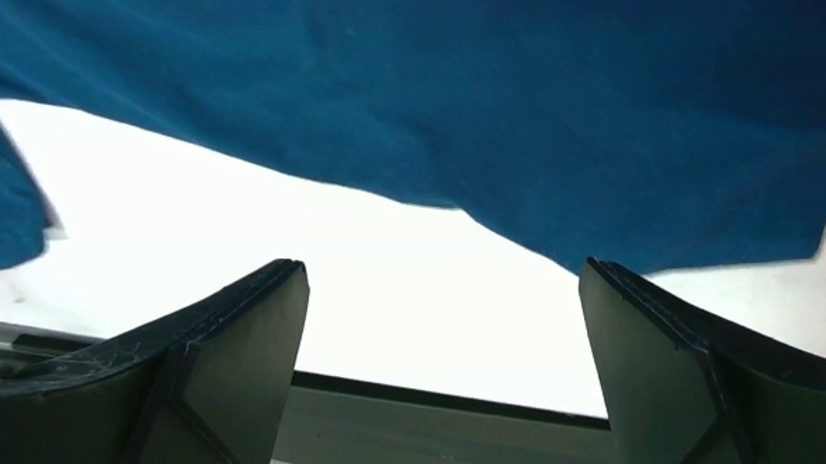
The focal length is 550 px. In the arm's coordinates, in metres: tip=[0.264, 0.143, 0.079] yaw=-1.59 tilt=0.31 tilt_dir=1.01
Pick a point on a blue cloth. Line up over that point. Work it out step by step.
Blue cloth: pixel (629, 63)
Going straight down, the gripper lands at: (487, 121)
Gap right in the picture ≈ 0.044 m
Gap up in the picture ≈ 0.030 m
Picture right, in the arm's axes = (cos(yaw), sin(yaw)) = (cos(-1.59), sin(-1.59)) = (-0.019, -1.000)
Picture up, in the arm's axes = (-sin(yaw), cos(yaw)) = (1.000, -0.019)
Move = gap right × picture right + gap up × picture up = 0.044 × (-0.019, -1.000) + 0.030 × (1.000, -0.019) = (0.029, -0.045) m
Target = tip + move = (0.264, 0.143) + (0.029, -0.045) = (0.293, 0.098) m
Distance to move = √(0.029² + (-0.045)²) = 0.054 m
Already lined up (within 0.02 m)? 0.054 ≥ 0.02, so no
